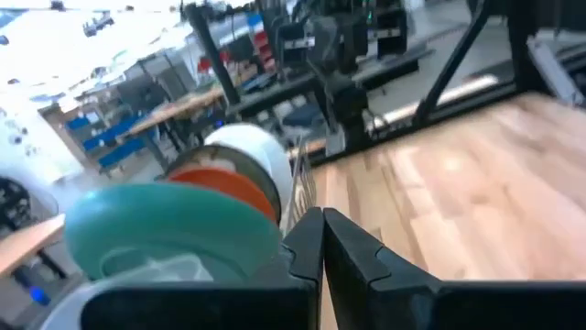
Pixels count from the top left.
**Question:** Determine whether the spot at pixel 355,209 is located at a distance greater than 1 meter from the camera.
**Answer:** No

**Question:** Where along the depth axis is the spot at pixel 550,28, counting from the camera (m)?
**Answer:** 0.540

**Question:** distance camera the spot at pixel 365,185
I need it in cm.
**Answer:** 56.2

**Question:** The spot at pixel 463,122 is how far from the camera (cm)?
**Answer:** 60.6

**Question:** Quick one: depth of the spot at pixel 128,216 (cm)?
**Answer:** 26.8

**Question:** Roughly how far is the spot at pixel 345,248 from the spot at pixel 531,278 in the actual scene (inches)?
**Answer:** 12.8

